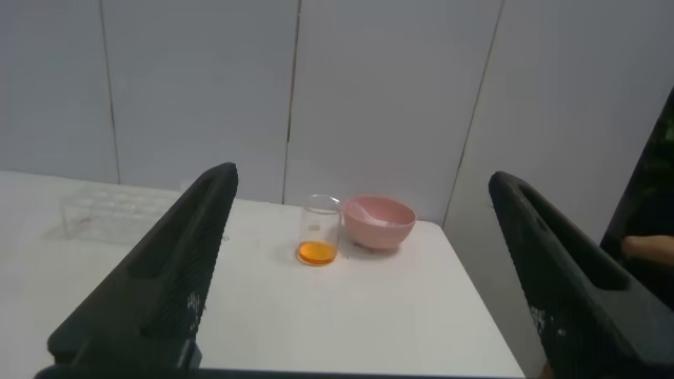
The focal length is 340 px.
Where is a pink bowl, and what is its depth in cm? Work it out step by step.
Location: (380, 235)
Endpoints: (344, 221), (415, 221)
Size in the image = 415 − 344 = 71 px
Real size ≈ 14.5 cm
Depth = focal length × real size / size in the image = 340 × 14.5 / 71 = 69.4 cm
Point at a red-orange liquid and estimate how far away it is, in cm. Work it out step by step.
Location: (317, 253)
Endpoints: (298, 253), (335, 253)
Size in the image = 335 − 298 = 37 px
Real size ≈ 6.8 cm
Depth = focal length × real size / size in the image = 340 × 6.8 / 37 = 62.5 cm
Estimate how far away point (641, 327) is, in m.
0.07
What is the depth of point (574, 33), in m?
0.67
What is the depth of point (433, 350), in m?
0.46
